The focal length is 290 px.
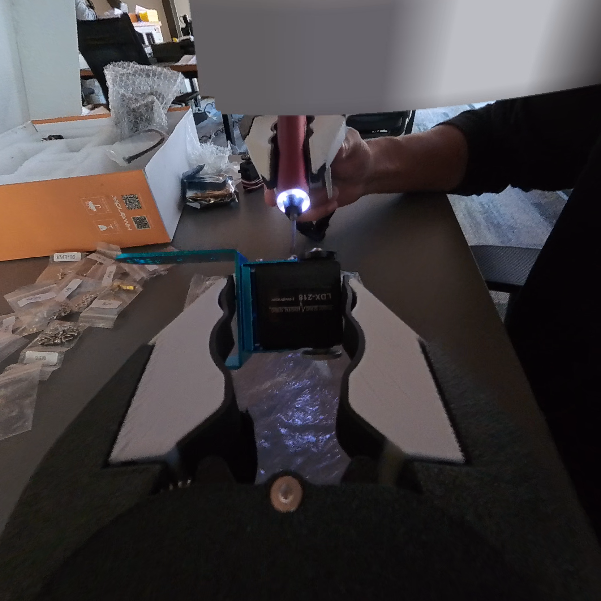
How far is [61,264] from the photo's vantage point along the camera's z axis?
0.326 metres

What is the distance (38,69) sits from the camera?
465 millimetres

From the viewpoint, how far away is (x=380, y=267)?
30.8 cm

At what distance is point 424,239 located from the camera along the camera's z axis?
0.343 m

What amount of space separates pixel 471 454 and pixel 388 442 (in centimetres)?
1.7

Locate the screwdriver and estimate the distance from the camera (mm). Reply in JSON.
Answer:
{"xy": [291, 158], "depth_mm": 176}

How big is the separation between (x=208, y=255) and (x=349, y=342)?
0.080 metres

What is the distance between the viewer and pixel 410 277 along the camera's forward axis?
295mm

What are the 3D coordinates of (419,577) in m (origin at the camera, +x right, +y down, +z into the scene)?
(0.017, 0.040, 0.042)

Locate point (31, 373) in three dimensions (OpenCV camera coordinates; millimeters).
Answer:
(-211, 58, 220)

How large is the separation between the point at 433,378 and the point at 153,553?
0.235 feet

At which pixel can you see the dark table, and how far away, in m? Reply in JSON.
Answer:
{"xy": [413, 251], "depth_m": 0.327}

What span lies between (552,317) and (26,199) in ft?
1.697

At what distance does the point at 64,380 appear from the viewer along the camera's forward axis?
219 millimetres

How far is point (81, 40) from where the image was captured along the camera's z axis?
1.633 m

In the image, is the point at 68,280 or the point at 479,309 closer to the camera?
the point at 479,309

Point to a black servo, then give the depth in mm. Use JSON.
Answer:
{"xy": [296, 308], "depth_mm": 133}

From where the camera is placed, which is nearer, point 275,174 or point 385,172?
point 275,174

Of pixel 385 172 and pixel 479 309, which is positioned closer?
pixel 479 309

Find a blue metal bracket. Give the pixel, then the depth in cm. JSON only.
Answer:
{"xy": [244, 312], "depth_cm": 13.1}

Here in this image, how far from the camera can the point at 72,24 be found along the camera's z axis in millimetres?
442
